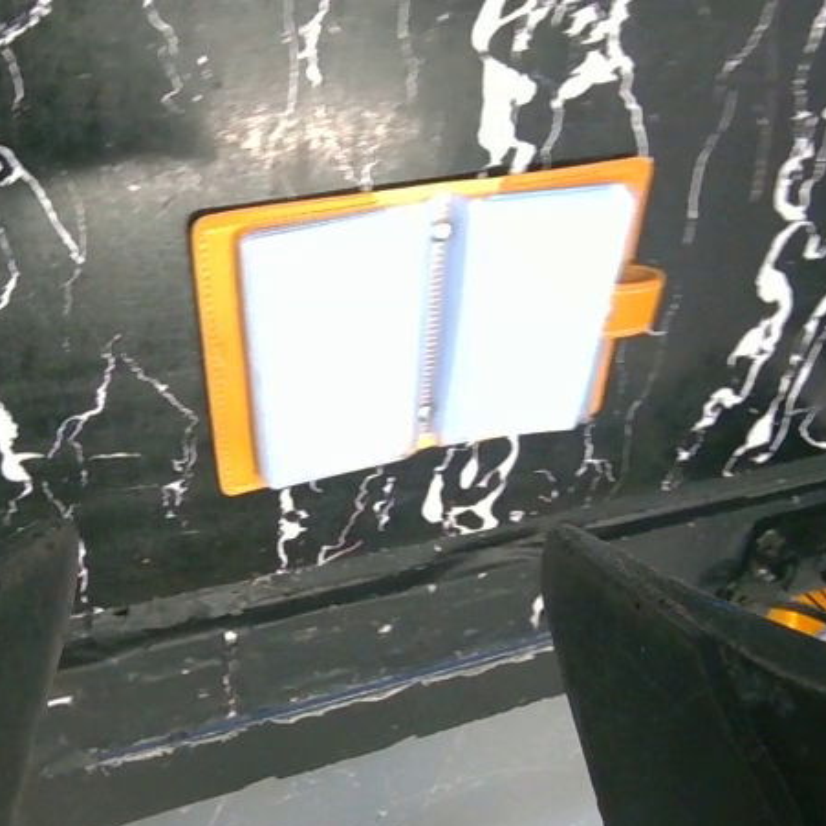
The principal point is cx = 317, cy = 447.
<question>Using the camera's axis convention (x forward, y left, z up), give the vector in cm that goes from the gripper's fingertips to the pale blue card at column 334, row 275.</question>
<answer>(9.7, -0.8, 7.1)</answer>
